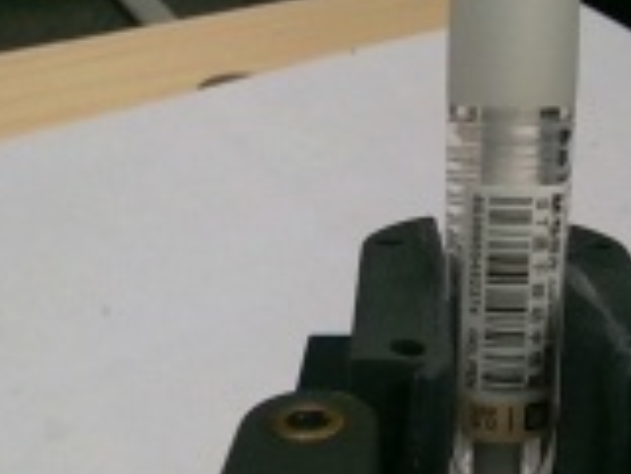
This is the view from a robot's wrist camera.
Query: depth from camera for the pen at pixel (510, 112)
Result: 91mm
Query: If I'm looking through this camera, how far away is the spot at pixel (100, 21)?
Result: 1716mm
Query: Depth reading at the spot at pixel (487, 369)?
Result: 94mm
